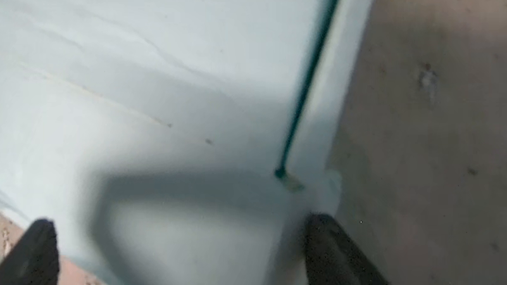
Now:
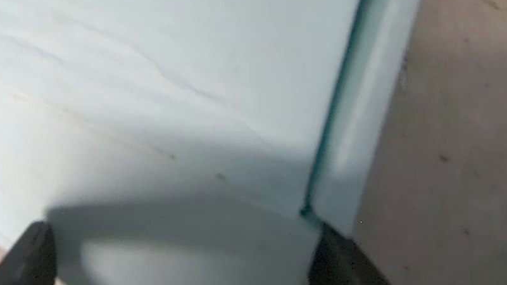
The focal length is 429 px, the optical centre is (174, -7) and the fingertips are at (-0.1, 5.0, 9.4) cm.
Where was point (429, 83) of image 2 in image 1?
[457, 97]
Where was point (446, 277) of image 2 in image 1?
out of view
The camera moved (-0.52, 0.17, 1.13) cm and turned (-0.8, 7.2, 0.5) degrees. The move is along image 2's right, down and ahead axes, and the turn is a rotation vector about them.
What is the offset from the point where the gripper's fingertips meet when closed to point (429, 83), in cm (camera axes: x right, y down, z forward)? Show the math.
Match in image 1: (457, 97)
Lens distortion: small
With the camera's turn undone = (457, 97) rotated by (0.8, -7.2, -0.5) degrees = (385, 82)
Shift in x = 385 - 429 = -44 px
Pixels from centre = 385 - 174 = 211 px
Depth = (focal length × move right - pixels from centre × move ahead) / shift = (429 × (-0.52) - 211 × 1.13) / (-44) = (-223.08 - 238.43) / (-44) = -461.51 / (-44) = 10.5 cm
Right of the camera = (x - centre x) × depth / focal length = (429 - 174) × 10.5 / 429 = 6.2 cm
Down from the camera = (y - centre y) × depth / focal length = (83 - (-7)) × 10.5 / 429 = 2.2 cm
Offset = (right, down, depth) - fingertips = (6.2, 2.2, 10.5) - (-0.1, 5.0, 9.4) = (6.3, -2.8, 1.1) cm
Between the fingers? no
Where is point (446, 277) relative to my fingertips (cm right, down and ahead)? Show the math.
Match in image 1: out of view, so can't triangulate
Estimated depth ≈ 10.3 cm
Right of the camera ≈ 6.5 cm
Down from the camera ≈ 6.4 cm
Offset = (right, down, depth) - fingertips = (6.5, 6.4, 10.3) - (-0.1, 5.0, 9.4) = (6.6, 1.4, 0.9) cm
Between the fingers? no
